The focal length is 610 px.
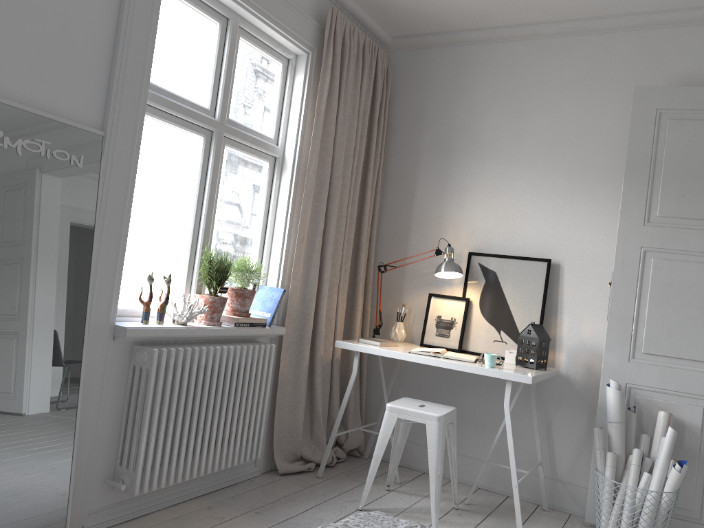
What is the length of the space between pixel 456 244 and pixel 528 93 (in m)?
1.01

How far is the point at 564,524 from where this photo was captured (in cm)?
319

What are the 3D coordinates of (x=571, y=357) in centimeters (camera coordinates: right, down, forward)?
(124, 54, 345)

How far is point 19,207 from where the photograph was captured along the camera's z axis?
201 cm

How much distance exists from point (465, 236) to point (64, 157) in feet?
7.89

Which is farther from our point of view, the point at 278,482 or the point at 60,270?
the point at 278,482

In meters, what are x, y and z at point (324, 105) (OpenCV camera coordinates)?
(-0.16, -0.87, 3.40)

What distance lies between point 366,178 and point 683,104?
1806 millimetres

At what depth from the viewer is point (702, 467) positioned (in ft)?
9.95

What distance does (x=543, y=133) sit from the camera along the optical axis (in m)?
3.64

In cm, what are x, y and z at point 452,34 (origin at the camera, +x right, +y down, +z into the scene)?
(64, -146, 391)

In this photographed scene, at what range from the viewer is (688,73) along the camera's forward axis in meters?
3.30

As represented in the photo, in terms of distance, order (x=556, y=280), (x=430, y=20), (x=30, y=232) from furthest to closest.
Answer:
1. (x=430, y=20)
2. (x=556, y=280)
3. (x=30, y=232)

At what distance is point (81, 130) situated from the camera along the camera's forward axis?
2213 millimetres

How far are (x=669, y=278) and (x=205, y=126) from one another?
2.46 m

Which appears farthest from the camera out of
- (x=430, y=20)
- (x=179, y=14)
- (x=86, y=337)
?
(x=430, y=20)

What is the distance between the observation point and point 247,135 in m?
3.15

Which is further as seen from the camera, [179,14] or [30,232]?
[179,14]

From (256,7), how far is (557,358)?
249 cm

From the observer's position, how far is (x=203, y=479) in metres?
2.99

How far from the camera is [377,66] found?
3944 mm

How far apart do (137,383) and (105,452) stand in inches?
11.6
